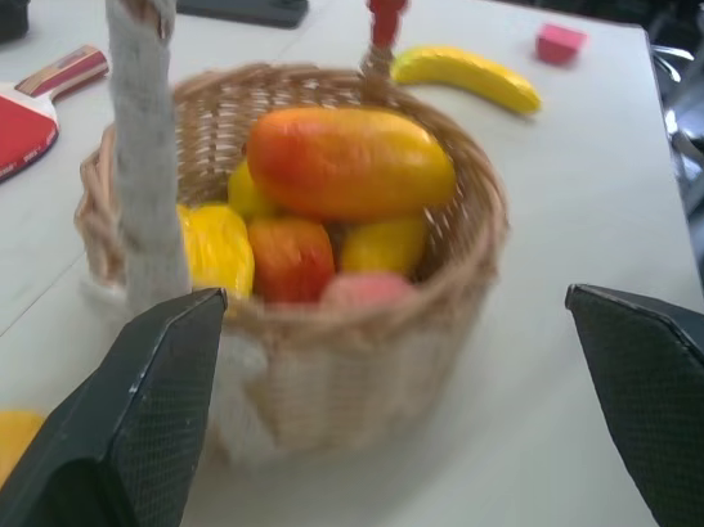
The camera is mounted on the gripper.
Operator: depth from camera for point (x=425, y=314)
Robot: 178 millimetres
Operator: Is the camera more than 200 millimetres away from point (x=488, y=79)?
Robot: yes
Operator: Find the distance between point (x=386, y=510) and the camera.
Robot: 224 millimetres
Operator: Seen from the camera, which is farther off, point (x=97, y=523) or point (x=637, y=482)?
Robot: point (x=637, y=482)
